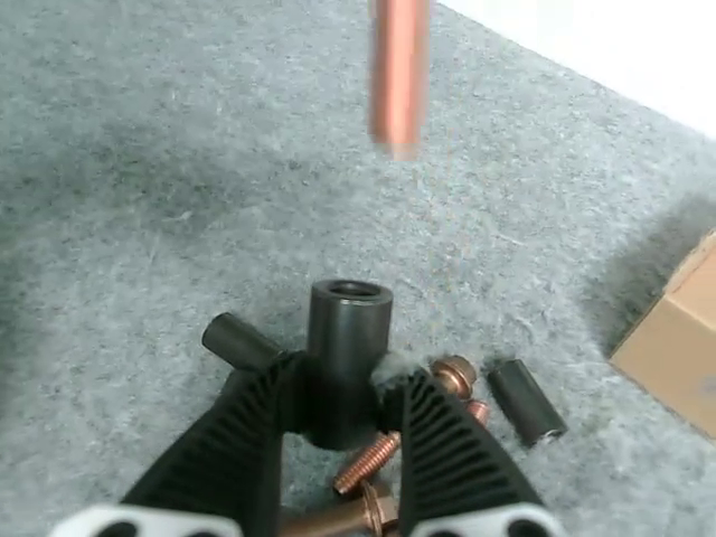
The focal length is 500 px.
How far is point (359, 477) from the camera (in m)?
0.188
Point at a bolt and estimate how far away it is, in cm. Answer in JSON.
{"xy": [398, 74], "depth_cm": 8.8}
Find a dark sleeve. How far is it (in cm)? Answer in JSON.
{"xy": [350, 326], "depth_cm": 10.8}
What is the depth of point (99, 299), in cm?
23.5
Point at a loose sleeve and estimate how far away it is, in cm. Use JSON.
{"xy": [527, 401], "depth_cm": 20.8}
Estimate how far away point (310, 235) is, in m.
0.278
